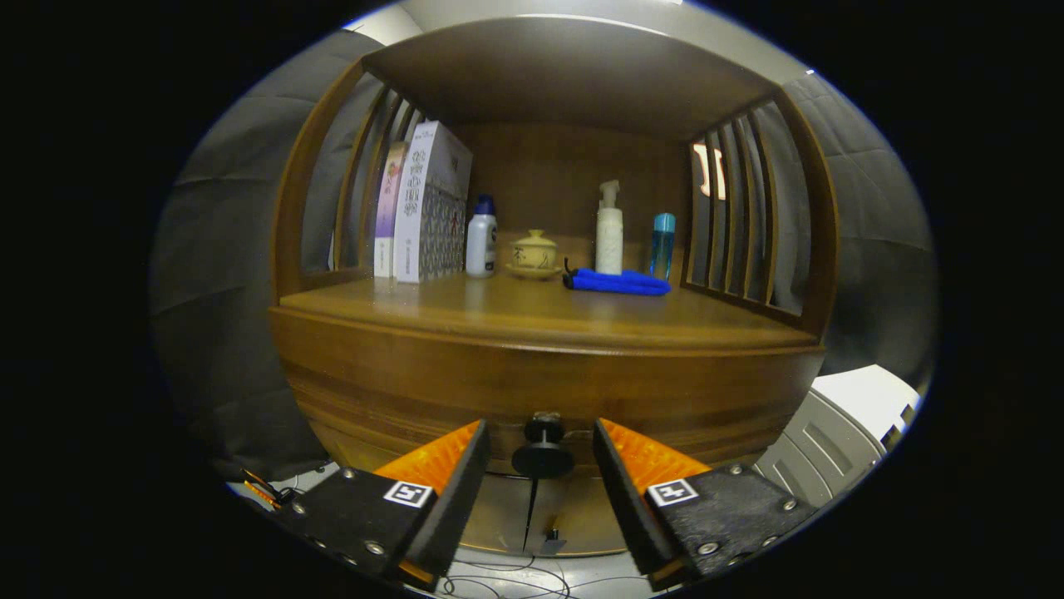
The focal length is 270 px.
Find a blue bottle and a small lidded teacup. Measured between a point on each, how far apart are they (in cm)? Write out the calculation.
Blue bottle: at (662, 245), depth ~ 39.7 cm
Small lidded teacup: at (534, 254), depth ~ 38.3 cm
Offset in the image plane ~ 20.6 cm
Depth offset = 39.7 - 38.3 = 1.4 cm
Distance = sqrt(offset in the image plane**2 + depth offset**2) = sqrt(20.6**2 + 1.4**2) = 20.6 cm
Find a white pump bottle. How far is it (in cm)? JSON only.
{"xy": [608, 229], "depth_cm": 40.7}
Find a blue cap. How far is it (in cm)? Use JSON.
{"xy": [485, 206], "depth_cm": 36.2}
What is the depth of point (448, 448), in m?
0.110
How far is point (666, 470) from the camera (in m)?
0.081
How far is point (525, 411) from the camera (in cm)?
17.1
